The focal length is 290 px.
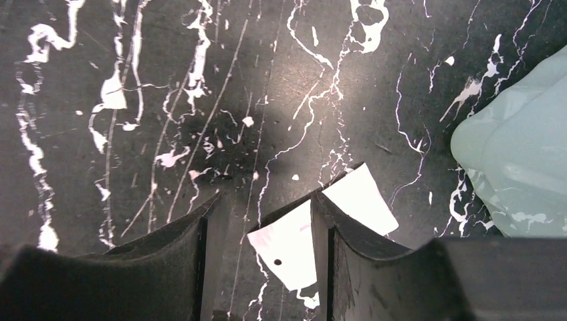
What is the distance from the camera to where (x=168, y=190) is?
18.7 centimetres

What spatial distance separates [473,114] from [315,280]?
0.163 m

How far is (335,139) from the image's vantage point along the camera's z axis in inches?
7.52

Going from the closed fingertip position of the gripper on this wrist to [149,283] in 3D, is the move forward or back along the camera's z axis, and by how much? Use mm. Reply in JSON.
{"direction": "back", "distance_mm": 91}

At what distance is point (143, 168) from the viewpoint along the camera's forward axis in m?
0.182

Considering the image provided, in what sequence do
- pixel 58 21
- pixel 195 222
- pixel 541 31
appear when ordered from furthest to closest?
pixel 541 31
pixel 58 21
pixel 195 222

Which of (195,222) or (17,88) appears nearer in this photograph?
(195,222)

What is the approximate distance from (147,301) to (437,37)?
0.205 m

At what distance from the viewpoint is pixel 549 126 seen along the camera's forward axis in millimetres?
132

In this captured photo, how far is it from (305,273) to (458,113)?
0.509 ft

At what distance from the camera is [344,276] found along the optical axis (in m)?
0.071

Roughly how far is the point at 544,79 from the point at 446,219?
4.25 inches

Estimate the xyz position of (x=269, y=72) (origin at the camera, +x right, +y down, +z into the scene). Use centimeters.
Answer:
(-0.9, -5.5, 17.5)

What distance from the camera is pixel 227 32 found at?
0.166 meters

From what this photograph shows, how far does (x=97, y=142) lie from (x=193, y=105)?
6.2 centimetres

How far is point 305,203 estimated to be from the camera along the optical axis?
0.652ft

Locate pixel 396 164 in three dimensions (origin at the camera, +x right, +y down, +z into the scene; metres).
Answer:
(0.078, 0.000, 0.201)

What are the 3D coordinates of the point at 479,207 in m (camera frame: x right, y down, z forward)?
(0.149, 0.034, 0.219)

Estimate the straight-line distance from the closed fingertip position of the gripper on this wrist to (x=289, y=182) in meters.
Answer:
0.048

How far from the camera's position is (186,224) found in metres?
0.097

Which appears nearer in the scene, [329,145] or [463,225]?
[329,145]

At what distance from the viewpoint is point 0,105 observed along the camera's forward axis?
163 mm

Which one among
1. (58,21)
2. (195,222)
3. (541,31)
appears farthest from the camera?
(541,31)

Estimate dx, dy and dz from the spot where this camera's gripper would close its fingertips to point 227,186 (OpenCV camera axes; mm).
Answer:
(-30, -2, 42)

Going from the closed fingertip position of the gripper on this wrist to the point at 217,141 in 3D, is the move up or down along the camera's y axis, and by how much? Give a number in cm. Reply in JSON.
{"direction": "up", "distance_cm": 3.1}

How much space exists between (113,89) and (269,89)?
0.091 meters
